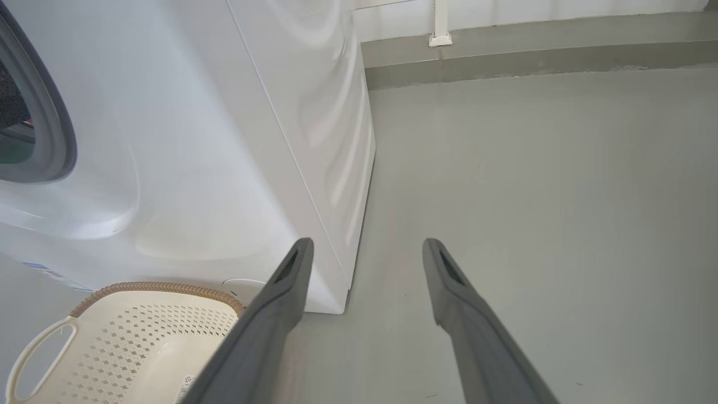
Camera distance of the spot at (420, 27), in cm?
100.2 cm.
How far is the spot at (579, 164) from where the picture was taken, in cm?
59.5 cm.
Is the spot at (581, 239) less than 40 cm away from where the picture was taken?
No.
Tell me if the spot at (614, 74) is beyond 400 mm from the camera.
Yes.
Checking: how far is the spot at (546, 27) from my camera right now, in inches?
36.0 in.
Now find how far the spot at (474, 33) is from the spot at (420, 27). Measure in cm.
19.5 cm.
